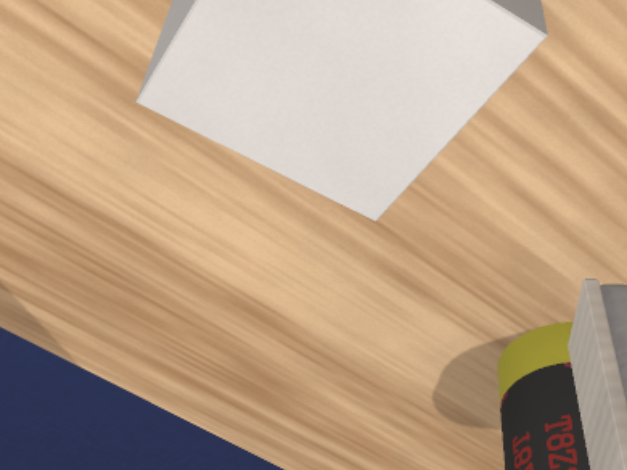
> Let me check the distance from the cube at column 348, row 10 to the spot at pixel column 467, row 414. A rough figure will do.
approx 195mm
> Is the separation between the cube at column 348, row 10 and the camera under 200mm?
yes
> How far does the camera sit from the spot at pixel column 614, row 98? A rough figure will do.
Approximately 220mm.
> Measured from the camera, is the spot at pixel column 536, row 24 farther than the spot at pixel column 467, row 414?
no
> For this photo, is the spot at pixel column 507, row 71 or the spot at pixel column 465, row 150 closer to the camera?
The spot at pixel column 507, row 71 is nearer the lens.
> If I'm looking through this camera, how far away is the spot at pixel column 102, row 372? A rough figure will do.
The depth is 312mm.
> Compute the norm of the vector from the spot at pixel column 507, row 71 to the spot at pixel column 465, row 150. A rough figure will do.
The distance is about 79mm.
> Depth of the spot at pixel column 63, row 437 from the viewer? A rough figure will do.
It's about 1569mm away.
